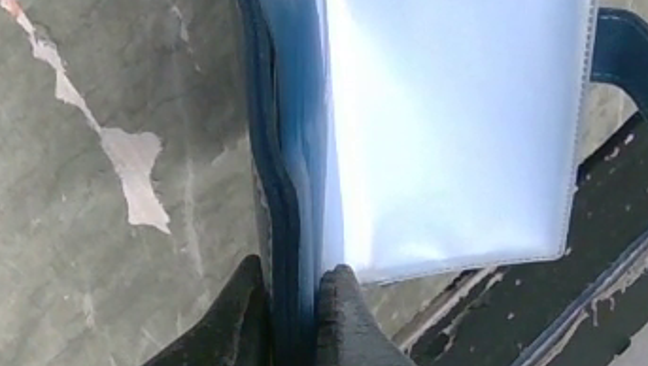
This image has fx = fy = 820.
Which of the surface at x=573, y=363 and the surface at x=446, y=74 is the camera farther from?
The surface at x=573, y=363
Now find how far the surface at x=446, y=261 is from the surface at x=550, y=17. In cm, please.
6.2 centimetres
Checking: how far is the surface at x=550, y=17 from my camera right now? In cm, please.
16.5 centimetres
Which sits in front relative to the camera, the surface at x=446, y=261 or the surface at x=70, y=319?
The surface at x=446, y=261
